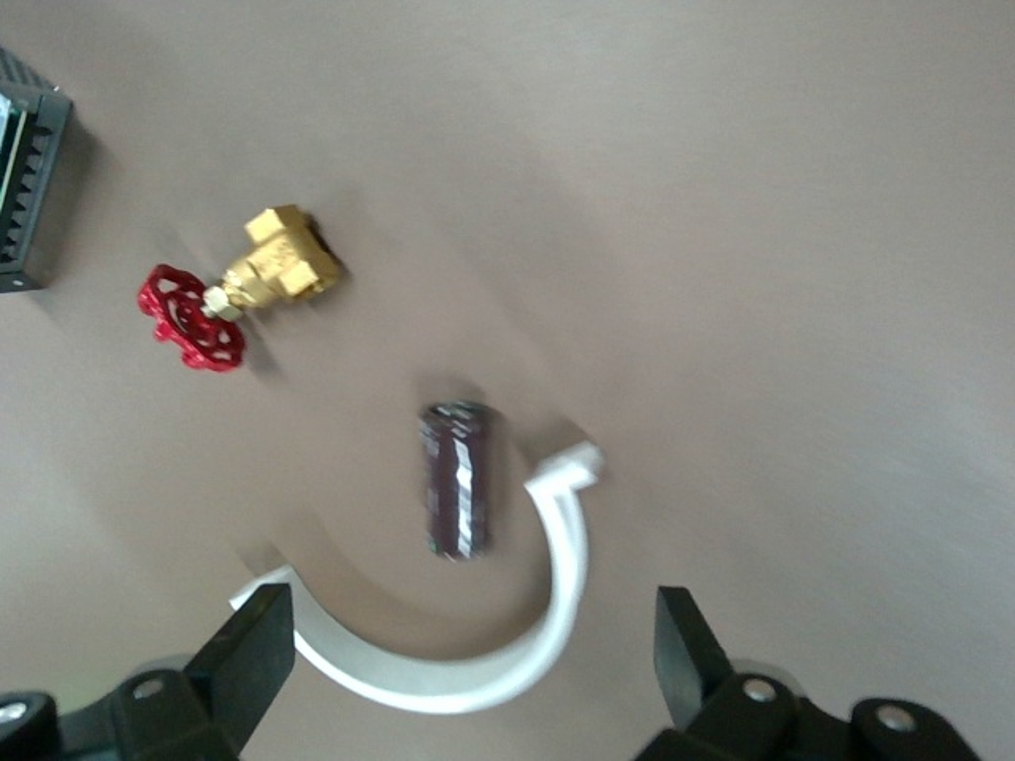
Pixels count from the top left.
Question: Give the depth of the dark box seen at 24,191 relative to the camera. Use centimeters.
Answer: 27.4cm

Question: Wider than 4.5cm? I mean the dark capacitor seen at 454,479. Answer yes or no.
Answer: no

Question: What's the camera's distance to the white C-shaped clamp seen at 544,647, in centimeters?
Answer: 26.4cm

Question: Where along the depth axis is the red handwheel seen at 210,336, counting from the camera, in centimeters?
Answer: 26.1cm

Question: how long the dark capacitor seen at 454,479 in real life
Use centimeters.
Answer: 6.7cm

